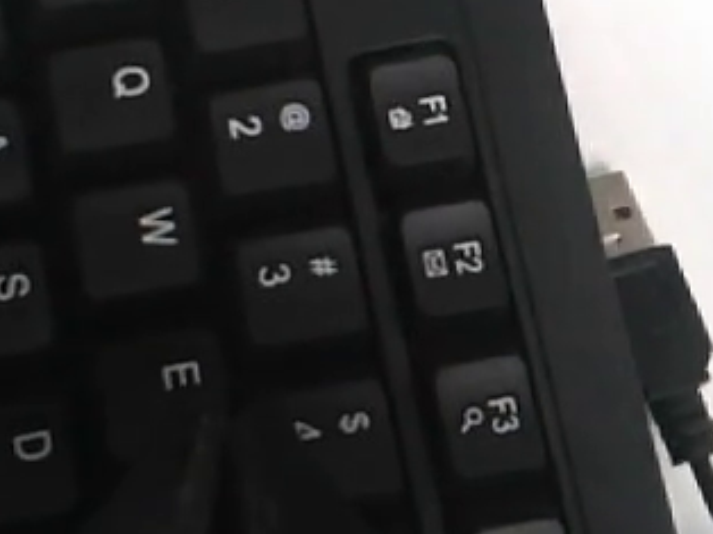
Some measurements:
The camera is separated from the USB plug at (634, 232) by 16.4 cm.
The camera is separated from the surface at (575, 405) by 14.2 cm.
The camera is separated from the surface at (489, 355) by 14.0 cm.
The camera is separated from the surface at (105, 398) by 13.2 cm.
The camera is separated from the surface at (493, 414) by 13.7 cm.
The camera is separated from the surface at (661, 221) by 17.0 cm.
